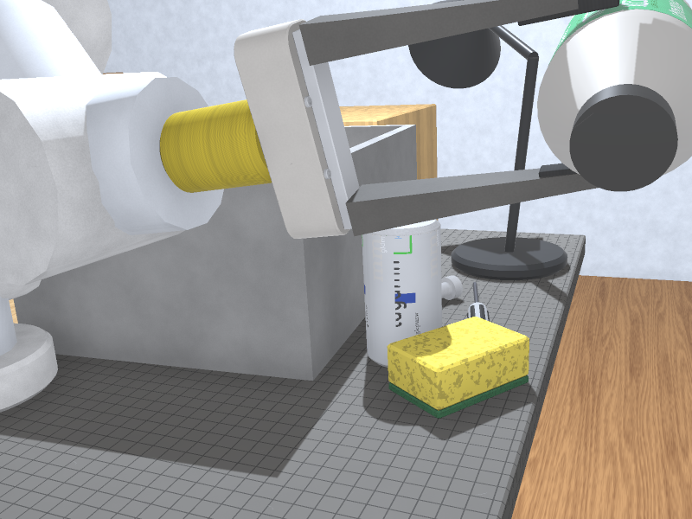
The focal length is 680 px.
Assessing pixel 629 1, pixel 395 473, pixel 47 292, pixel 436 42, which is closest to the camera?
pixel 629 1

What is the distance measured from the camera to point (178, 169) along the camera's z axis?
331 mm

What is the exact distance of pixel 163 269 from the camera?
22.72 inches

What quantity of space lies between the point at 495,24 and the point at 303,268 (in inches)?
11.95

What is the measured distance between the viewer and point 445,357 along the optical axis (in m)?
0.498

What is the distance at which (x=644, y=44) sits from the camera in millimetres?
217

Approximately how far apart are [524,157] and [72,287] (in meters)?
0.498

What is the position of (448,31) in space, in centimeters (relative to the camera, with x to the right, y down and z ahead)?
(4.0, -9.0, 26.8)

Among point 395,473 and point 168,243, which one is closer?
point 395,473

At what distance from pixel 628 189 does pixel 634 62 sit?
0.136ft

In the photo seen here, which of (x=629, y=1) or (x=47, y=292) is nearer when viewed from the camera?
(x=629, y=1)

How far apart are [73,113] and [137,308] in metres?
0.297

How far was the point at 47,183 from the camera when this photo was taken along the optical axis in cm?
31.2

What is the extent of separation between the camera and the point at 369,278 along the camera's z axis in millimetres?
562

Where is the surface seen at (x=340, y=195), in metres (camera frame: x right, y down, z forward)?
(-0.003, -0.030, 0.320)

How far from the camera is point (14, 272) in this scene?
0.344 meters

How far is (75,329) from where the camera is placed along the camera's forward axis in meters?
0.627

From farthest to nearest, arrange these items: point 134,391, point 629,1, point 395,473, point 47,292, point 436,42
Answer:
point 436,42, point 47,292, point 134,391, point 395,473, point 629,1

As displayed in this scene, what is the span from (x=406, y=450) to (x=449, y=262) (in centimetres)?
44.0

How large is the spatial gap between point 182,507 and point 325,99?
0.258 metres

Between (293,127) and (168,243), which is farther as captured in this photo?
(168,243)

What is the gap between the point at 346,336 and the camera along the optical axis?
63.9 centimetres

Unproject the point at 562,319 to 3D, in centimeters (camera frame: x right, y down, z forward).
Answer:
(21.9, 6.1, 68.7)
